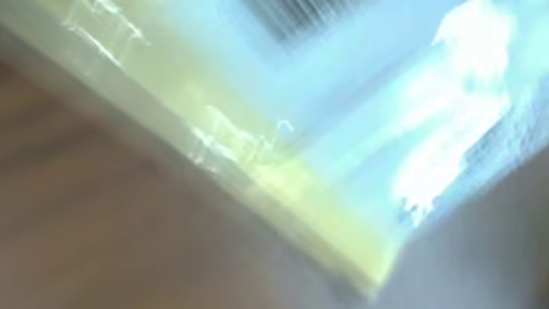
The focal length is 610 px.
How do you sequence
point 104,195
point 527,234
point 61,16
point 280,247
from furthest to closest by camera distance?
point 527,234 > point 280,247 > point 104,195 > point 61,16

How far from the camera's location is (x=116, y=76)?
11.6cm

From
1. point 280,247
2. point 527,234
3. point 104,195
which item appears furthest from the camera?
point 527,234

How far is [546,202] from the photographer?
0.231 meters

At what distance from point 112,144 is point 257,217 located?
5.0 cm

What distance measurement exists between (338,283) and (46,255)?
3.82 inches

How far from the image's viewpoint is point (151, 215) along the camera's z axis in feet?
0.474

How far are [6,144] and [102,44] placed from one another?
0.028 m

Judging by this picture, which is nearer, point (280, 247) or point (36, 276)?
point (36, 276)

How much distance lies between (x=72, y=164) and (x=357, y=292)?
11.6 centimetres

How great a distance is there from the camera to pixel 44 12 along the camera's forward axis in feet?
0.340

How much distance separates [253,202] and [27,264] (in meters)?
0.057

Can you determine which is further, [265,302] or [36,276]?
[265,302]

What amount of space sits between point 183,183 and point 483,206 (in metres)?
0.115

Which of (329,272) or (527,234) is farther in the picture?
(527,234)

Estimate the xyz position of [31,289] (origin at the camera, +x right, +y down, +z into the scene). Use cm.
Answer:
(-5.7, 3.2, 14.0)

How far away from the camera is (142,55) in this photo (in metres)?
0.116

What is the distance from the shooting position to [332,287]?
19.9cm

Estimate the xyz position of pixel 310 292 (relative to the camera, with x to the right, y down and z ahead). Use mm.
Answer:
(11, 43, 194)

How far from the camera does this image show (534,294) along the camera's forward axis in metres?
0.275

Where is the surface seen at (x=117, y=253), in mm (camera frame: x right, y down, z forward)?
(-38, 24, 146)

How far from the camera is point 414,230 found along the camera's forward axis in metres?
0.199

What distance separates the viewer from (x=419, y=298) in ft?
0.753
